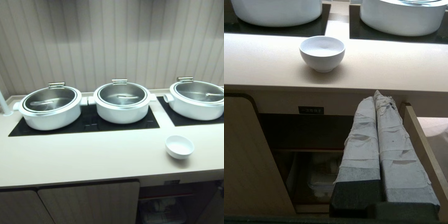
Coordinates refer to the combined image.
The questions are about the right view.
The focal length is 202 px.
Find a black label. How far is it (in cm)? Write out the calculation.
Location: (311, 109)
Opposite edges: (298, 110), (323, 111)
Size in pixels = sqrt((323 - 298)^2 + (111 - 110)^2) = 25 px
Actual size: about 7.0 cm
Depth = focal length * actual size / size in pixels = 202 * 7.0 / 25 = 56.6 cm
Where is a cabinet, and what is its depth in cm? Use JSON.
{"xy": [305, 136], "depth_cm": 92.0}
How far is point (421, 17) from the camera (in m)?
0.671
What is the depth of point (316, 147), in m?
0.886
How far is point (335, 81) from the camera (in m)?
0.507
